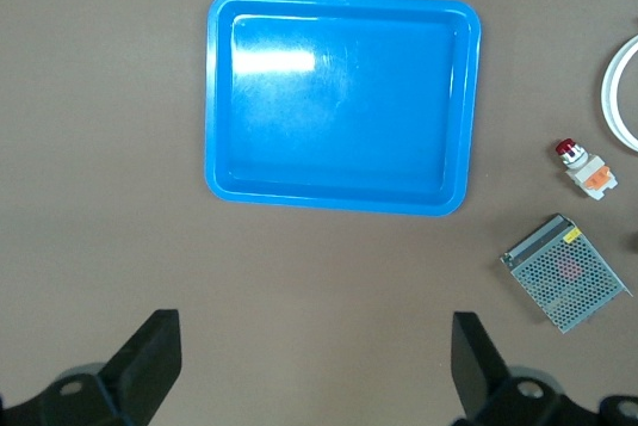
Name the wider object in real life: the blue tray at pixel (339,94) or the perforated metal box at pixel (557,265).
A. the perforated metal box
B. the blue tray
B. the blue tray
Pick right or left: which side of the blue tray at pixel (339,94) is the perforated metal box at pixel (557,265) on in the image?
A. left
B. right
B. right
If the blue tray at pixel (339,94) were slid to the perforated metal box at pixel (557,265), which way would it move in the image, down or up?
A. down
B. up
A. down
